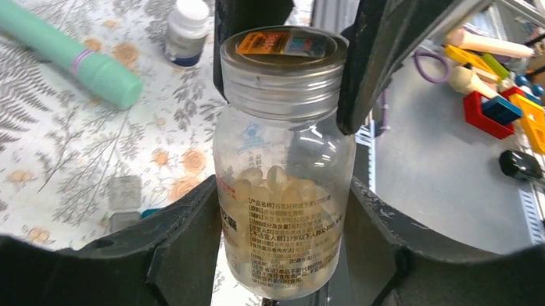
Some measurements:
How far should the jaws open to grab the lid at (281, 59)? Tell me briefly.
3.3 cm, roughly.
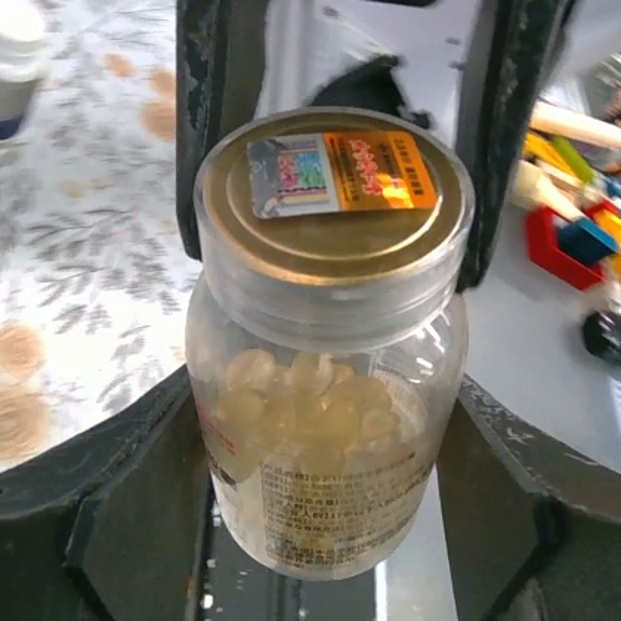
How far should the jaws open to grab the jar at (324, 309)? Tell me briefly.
5.0 cm, roughly.
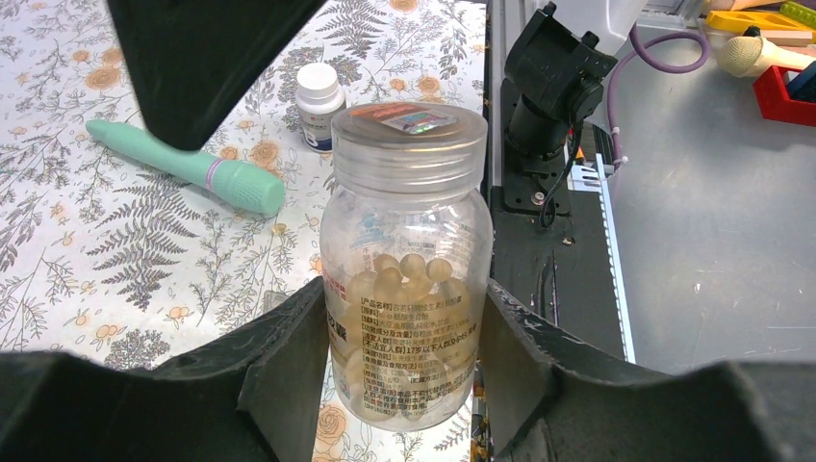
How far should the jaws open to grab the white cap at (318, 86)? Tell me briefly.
3.7 cm, roughly.
